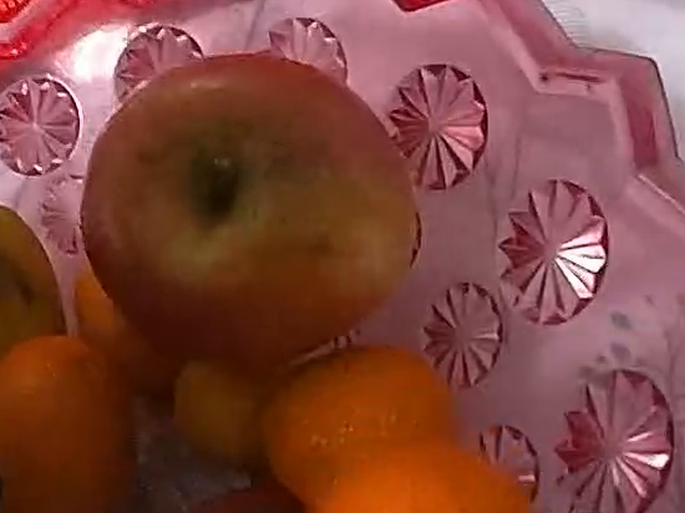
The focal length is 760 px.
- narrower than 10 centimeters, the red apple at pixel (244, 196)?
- Yes.
